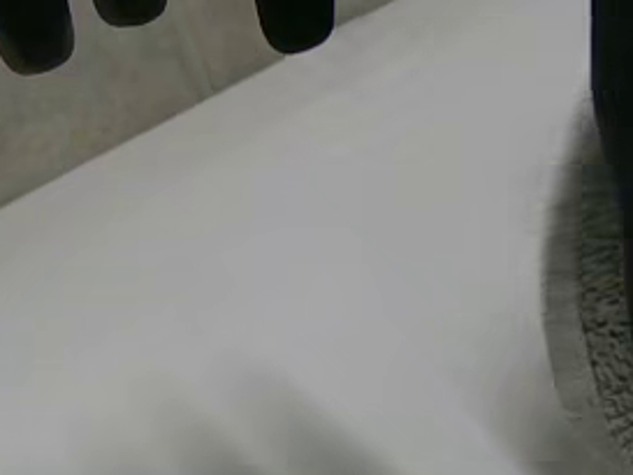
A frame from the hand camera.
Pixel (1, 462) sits 30.2 cm from the camera.
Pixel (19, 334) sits 39.8 cm from the camera.
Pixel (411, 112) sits 47.5 cm from the camera.
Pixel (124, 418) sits 29.5 cm from the camera.
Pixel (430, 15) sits 66.2 cm from the camera.
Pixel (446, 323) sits 27.5 cm from the camera.
